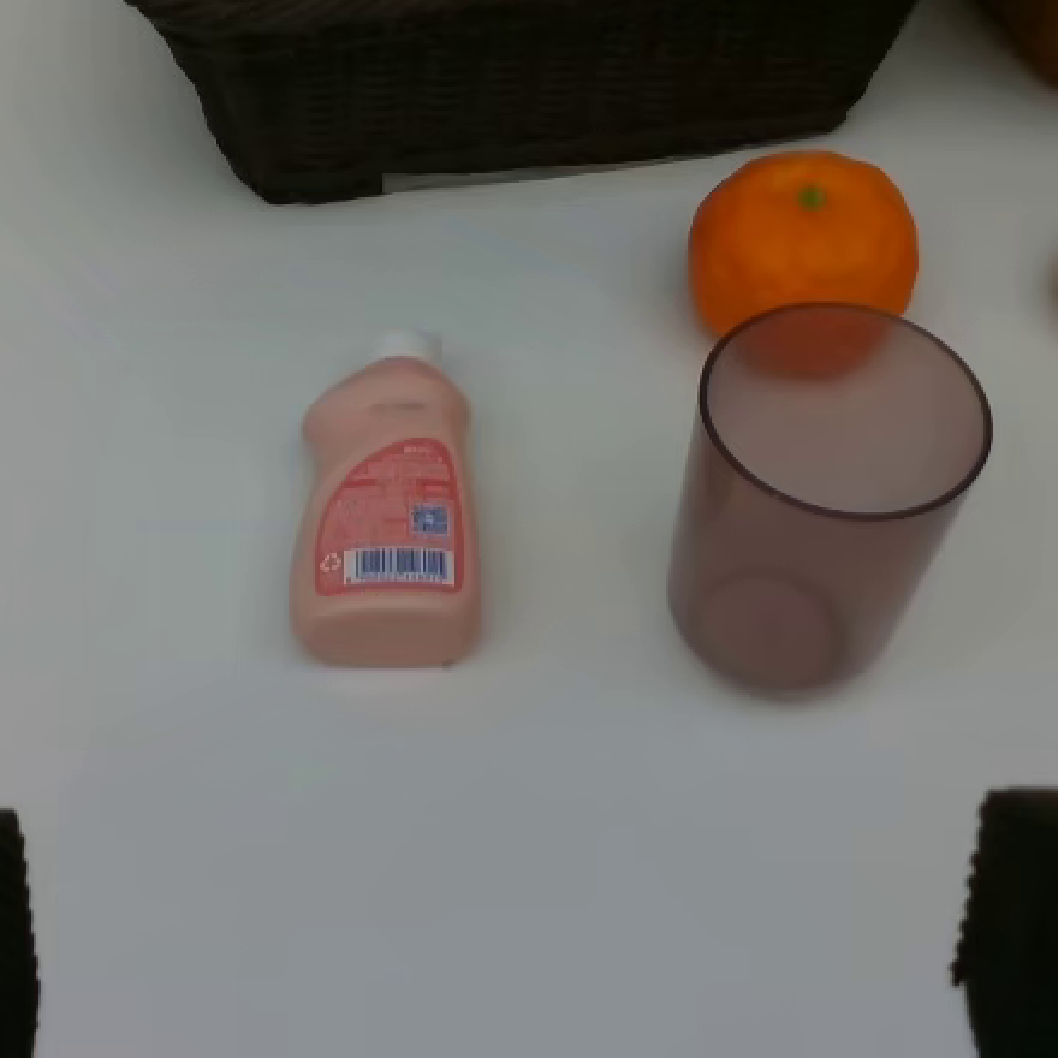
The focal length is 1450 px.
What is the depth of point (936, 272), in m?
0.520
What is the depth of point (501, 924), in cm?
37.4
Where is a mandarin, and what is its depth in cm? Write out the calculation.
Position in the image: (804, 241)
Edges: (689, 253), (914, 224)
Size in pixels = √((914 − 689)² + (253 − 224)²) = 227 px
Physical size ≈ 7.1 cm
Depth = focal length × physical size / size in pixels = 1450 × 7.1 / 227 = 45.4 cm
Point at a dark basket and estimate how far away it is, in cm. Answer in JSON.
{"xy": [563, 107], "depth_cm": 51.4}
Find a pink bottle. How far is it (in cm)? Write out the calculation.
Position in the image: (388, 535)
Edges: (308, 502), (474, 502)
Size in pixels = 474 − 308 = 166 px
Physical size ≈ 4.8 cm
Depth = focal length × physical size / size in pixels = 1450 × 4.8 / 166 = 41.9 cm
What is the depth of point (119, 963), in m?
0.366
